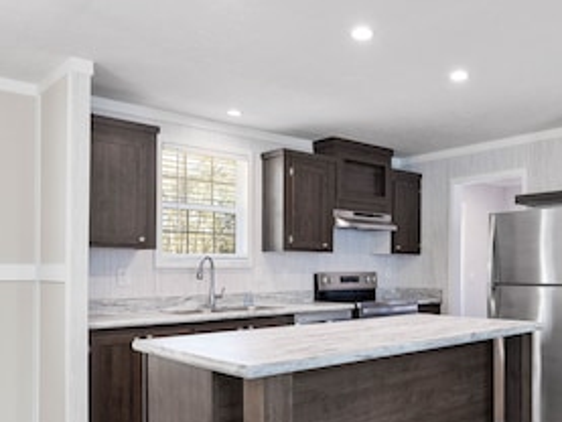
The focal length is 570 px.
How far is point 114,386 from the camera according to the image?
3.71 metres

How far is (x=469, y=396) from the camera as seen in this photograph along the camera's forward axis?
2907 mm

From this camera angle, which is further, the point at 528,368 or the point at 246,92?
the point at 246,92

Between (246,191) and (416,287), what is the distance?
7.09ft

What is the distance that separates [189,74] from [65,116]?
0.76 meters

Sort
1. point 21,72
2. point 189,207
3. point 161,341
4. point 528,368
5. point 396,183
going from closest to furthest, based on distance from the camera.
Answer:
point 161,341
point 528,368
point 21,72
point 189,207
point 396,183

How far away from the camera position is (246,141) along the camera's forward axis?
5225 mm

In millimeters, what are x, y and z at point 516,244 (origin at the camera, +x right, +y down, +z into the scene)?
(1810, 255, 4144)

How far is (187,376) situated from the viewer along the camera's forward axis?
86.7 inches

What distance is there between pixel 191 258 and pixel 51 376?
1434mm

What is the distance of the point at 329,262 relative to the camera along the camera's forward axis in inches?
223

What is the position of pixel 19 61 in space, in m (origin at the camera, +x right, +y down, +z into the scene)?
(-1.47, -0.83, 3.75)

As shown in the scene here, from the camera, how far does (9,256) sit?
402 centimetres

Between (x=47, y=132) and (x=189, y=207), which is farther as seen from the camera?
(x=189, y=207)

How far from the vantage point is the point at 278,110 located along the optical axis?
179 inches

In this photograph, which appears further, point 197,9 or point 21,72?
point 21,72

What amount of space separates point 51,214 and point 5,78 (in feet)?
3.04

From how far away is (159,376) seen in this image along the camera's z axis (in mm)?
2421

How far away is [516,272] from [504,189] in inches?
112

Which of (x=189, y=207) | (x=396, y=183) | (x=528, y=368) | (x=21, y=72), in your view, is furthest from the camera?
(x=396, y=183)

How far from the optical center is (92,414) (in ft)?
11.9

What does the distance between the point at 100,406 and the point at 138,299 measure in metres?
1.02

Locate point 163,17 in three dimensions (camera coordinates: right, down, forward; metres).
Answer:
(-0.53, -0.90, 3.00)
